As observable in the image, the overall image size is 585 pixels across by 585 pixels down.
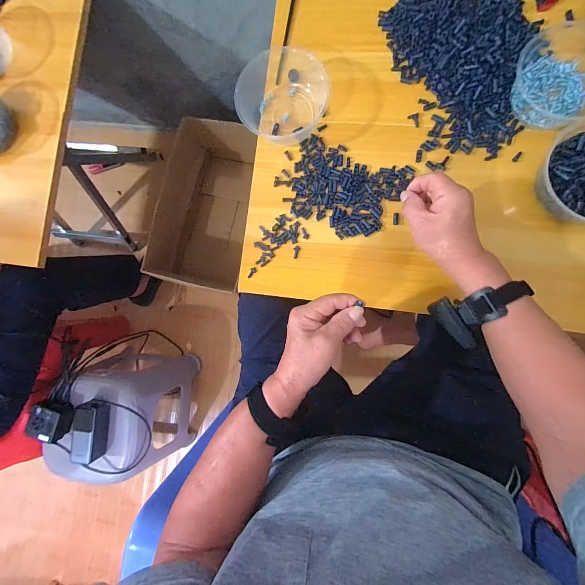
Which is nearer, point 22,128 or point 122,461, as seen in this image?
point 22,128

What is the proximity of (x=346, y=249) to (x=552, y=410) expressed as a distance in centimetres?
30.9

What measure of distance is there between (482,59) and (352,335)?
0.449 meters

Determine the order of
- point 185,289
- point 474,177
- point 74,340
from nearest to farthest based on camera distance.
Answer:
point 474,177, point 74,340, point 185,289

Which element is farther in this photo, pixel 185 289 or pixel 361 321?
pixel 185 289

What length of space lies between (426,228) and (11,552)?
1.864 metres

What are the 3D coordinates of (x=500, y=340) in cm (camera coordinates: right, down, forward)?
(24.2, 5.6, 33.8)

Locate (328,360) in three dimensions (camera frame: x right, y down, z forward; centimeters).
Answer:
(4.0, 7.4, 31.6)

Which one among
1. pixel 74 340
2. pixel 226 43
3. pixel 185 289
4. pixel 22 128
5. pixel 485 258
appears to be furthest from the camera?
pixel 185 289

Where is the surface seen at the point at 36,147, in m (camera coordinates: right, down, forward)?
(-0.520, -0.294, 0.589)

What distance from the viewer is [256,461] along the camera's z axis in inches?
12.59

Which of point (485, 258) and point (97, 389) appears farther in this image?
point (97, 389)

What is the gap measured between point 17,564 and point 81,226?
1.324 metres

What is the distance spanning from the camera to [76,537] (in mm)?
1123

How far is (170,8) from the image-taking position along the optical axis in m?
0.628

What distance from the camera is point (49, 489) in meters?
1.192

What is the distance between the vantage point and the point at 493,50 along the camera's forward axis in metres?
0.421

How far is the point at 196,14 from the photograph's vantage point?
2.079 ft

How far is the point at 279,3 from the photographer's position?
503mm

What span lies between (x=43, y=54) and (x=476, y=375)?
1000 millimetres

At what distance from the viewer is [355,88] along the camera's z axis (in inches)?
18.95

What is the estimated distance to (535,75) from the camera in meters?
0.420

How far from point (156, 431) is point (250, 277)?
2.867ft
